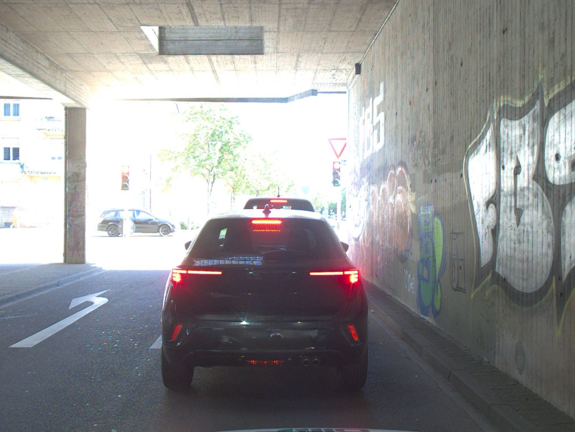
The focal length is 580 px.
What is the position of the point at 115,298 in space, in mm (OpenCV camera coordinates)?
(-2999, 1374, 10182)

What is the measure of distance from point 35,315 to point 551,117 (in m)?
7.34

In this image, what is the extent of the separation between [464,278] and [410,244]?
8.48 ft

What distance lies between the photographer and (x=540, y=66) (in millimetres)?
4790

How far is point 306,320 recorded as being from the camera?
14.9 feet

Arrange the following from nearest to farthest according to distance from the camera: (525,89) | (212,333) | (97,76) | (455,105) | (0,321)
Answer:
1. (212,333)
2. (525,89)
3. (455,105)
4. (0,321)
5. (97,76)

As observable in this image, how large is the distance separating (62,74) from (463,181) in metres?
10.6

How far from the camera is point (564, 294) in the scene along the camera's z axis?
4.39 m

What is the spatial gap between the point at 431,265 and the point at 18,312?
241 inches

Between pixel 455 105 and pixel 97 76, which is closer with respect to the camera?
pixel 455 105

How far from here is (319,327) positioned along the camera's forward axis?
453 cm

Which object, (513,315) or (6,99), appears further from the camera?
(6,99)

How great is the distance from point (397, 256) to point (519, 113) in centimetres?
515

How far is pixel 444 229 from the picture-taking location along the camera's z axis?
735cm

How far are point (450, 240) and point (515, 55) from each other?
2.47 m

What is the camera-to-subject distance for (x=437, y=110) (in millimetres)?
7585

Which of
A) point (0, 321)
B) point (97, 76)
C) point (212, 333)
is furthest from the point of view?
point (97, 76)

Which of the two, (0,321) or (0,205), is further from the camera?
(0,205)

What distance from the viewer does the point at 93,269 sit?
1446 cm

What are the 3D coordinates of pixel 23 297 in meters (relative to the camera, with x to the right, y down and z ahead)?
(-4.61, 1.35, 10.21)

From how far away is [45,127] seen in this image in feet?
153

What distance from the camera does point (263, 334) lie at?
435 cm

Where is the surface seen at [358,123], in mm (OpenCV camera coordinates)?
(1766, -2179, 14322)
